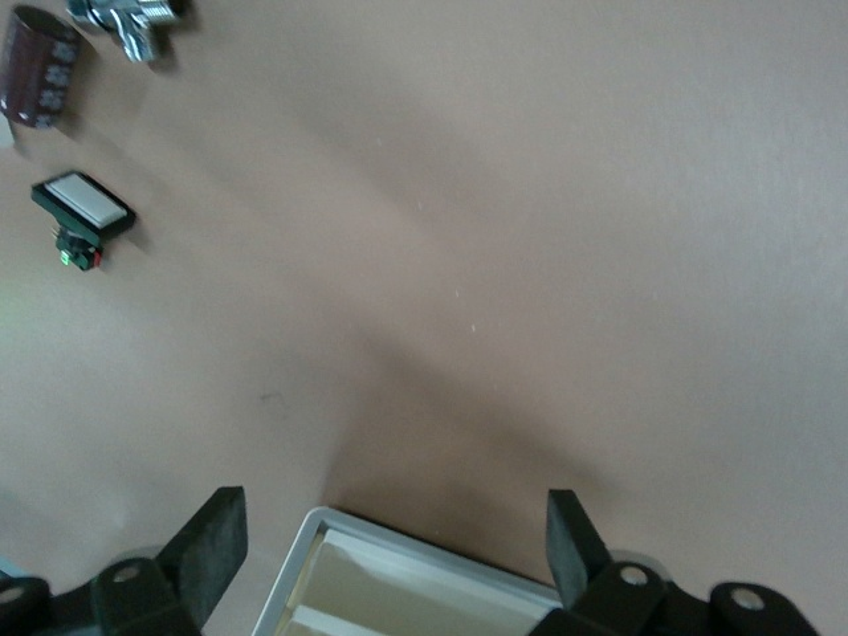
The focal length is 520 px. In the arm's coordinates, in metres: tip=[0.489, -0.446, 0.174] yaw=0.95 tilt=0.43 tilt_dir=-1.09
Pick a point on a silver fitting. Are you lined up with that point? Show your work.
Silver fitting: pixel (125, 23)
Going straight down, the gripper lands at: (469, 293)
Gap right in the image ~ -0.185 m
Gap up in the image ~ 0.152 m
Image right, in the arm's axes = (cos(yaw), sin(yaw)) = (cos(0.95), sin(0.95)) = (0.582, 0.813)
Image up, in the arm's axes = (-sin(yaw), cos(yaw)) = (-0.813, 0.582)
Move = gap right * image right + gap up * image up = -0.185 * (0.582, 0.813) + 0.152 * (-0.813, 0.582) = (-0.231, -0.062) m
Target = tip + move = (0.489, -0.446) + (-0.231, -0.062) = (0.258, -0.508) m
Distance to move = sqrt((-0.231)**2 + (-0.062)**2) = 0.239 m
Lined up (within 0.02 m)? 0.239 >= 0.02, so no
